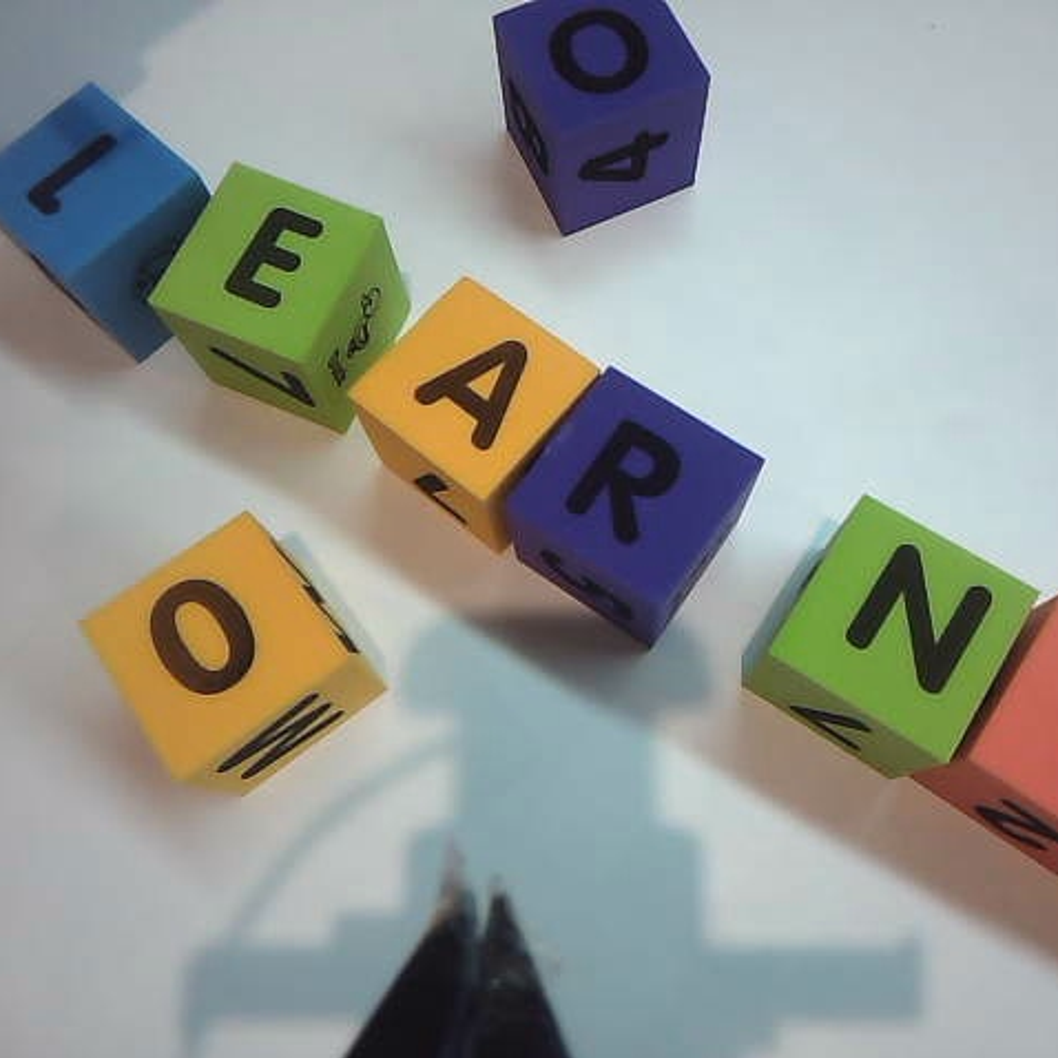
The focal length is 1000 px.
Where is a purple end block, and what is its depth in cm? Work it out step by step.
Pixel: (631, 496)
Opposite edges: (545, 445), (711, 556)
Span in the image = √((711 - 545)² + (556 - 445)²) = 200 px
Real span ≈ 5.3 cm
Depth = focal length · real span / span in the image = 1000 · 5.3 / 200 = 26.5 cm
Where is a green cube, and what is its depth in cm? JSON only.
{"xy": [282, 293], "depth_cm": 28.6}
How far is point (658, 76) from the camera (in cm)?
30.6
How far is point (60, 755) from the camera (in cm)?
29.7
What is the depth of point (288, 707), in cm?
25.3
